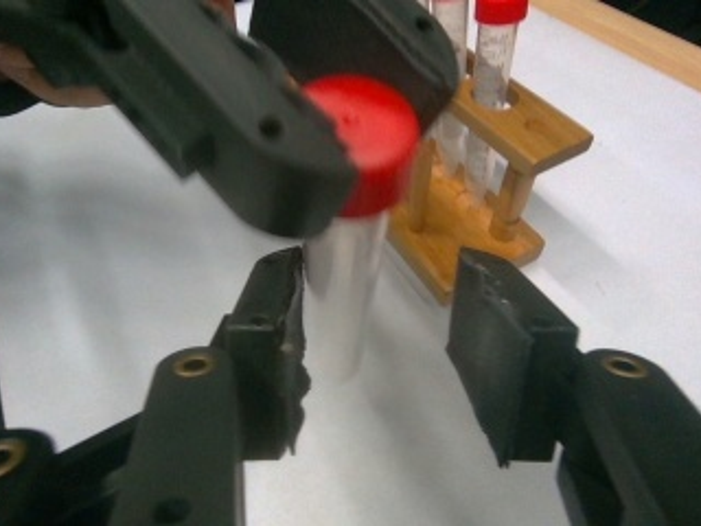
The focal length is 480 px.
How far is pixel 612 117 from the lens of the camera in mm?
354

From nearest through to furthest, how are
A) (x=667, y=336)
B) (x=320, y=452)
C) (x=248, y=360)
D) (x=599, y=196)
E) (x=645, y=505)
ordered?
(x=645, y=505) → (x=248, y=360) → (x=320, y=452) → (x=667, y=336) → (x=599, y=196)

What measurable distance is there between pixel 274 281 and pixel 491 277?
0.041 meters

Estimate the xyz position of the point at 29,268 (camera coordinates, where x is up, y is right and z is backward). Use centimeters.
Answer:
(-0.3, -19.3, -27.7)

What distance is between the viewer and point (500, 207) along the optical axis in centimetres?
25.0

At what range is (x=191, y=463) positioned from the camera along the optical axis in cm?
5.1

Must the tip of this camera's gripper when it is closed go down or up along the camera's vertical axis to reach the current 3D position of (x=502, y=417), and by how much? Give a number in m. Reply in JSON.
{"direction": "down", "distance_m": 0.020}

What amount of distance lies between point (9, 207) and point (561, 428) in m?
0.355

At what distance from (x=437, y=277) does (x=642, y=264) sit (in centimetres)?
12.1

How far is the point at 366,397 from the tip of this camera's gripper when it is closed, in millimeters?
129

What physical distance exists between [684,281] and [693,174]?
0.094 m

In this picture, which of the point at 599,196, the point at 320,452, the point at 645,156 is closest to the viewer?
the point at 320,452

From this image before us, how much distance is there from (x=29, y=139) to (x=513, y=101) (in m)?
0.348

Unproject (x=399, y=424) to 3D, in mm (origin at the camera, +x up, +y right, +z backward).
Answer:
(-74, 22, -220)

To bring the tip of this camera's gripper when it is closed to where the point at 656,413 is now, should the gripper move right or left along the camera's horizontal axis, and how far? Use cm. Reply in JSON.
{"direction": "right", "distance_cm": 3.4}

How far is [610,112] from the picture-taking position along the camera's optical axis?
0.358 meters

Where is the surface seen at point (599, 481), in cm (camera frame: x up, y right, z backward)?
(-3.0, 3.5, -6.7)

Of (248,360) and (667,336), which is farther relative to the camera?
(667,336)

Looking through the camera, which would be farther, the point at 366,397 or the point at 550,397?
the point at 366,397

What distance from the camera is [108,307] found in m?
0.259

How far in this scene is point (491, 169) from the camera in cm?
26.1

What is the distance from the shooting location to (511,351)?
3.10 inches

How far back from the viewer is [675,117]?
0.352m

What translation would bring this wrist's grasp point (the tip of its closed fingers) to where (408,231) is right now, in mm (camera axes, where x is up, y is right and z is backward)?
(24, 28, -159)

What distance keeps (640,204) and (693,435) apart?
0.286 metres

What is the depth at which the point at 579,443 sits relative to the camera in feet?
0.235

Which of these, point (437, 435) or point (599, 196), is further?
point (599, 196)
